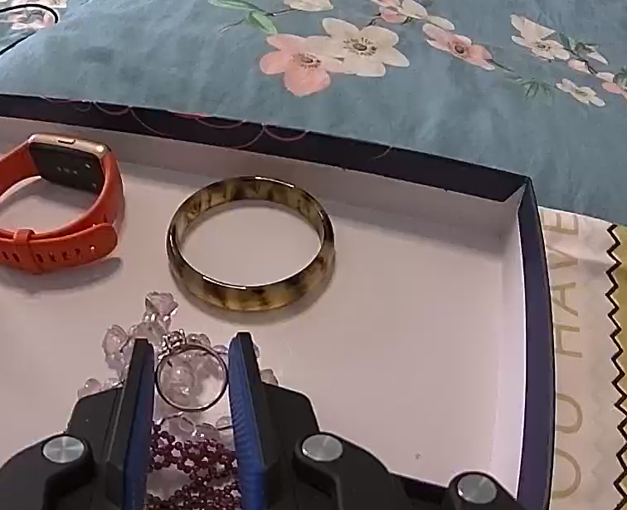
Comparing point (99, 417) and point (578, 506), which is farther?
point (578, 506)

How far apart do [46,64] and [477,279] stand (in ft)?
1.343

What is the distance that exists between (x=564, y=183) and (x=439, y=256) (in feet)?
0.715

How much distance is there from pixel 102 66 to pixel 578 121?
0.441 m

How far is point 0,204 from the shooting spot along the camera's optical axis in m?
0.197

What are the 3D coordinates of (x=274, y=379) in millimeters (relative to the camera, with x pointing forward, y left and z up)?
(147, 10, -36)

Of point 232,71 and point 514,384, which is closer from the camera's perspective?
point 514,384

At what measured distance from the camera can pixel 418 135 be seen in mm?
373

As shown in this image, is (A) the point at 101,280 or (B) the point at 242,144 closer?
(A) the point at 101,280

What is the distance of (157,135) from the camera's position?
0.676ft

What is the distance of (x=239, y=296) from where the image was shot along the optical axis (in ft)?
0.546

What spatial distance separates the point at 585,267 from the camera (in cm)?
19.3

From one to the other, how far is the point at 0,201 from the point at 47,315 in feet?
0.249

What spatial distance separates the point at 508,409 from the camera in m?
0.149

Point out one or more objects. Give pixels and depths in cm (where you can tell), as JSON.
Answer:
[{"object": "brown bangle", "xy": [252, 244]}, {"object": "orange smartwatch", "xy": [45, 211], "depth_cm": 19.7}, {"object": "purple bead bracelet", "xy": [194, 477]}, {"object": "silver ring", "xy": [190, 375]}]

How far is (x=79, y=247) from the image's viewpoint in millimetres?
170

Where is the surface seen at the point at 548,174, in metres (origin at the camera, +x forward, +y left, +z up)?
(0.354, -0.181, 0.057)

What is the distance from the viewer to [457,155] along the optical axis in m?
0.361
